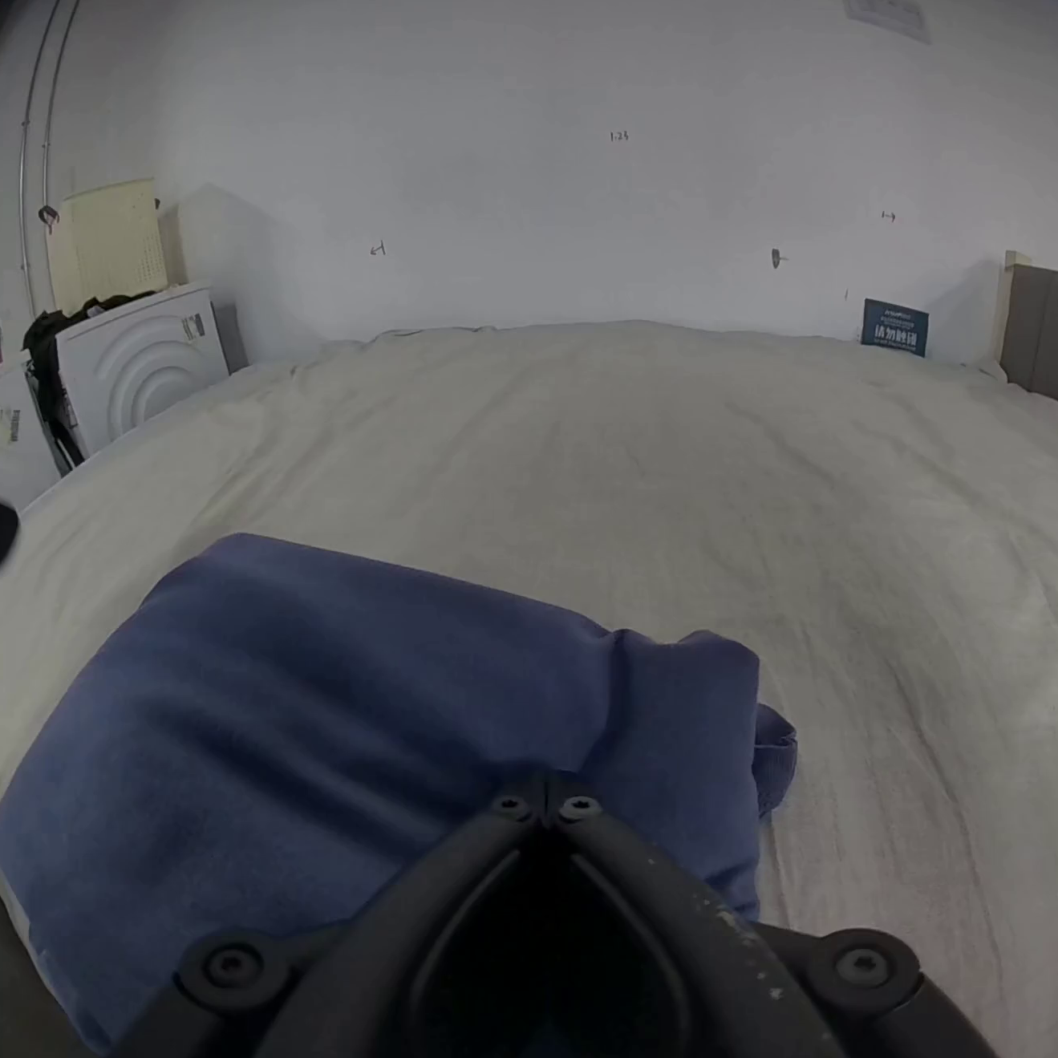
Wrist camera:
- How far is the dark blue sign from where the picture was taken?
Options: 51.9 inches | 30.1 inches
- 30.1 inches
